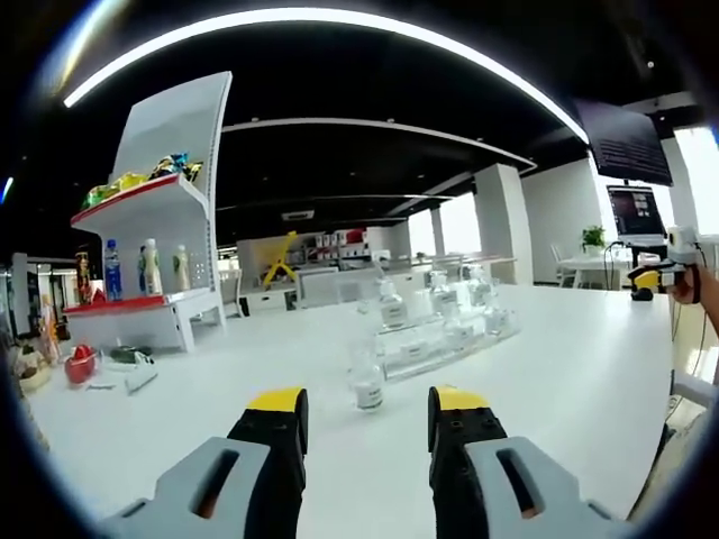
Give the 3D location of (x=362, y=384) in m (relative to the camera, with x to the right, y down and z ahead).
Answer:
(-0.005, 0.137, 0.268)

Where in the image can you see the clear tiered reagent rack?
[449, 337]

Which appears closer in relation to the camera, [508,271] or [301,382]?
[301,382]

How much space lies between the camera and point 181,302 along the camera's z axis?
0.526m

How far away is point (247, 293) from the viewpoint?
228.9 centimetres

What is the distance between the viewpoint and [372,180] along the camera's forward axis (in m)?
4.678

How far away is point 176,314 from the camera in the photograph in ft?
1.635

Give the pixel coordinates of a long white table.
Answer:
(562, 371)

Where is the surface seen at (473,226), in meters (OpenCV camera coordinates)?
(2.402, -1.052, 4.885)

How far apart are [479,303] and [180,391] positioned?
625 mm

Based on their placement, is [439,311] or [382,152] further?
[382,152]

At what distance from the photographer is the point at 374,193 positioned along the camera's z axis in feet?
17.049

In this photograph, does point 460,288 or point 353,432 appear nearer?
point 353,432

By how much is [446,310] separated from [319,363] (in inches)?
10.73

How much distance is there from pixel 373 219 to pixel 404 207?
81.3 cm

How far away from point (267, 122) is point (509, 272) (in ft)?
14.566

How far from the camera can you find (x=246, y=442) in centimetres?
5.2

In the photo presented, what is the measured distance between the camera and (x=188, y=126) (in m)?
0.735

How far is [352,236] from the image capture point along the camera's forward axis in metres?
5.421

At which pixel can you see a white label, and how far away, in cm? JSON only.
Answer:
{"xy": [367, 389], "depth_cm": 26.6}
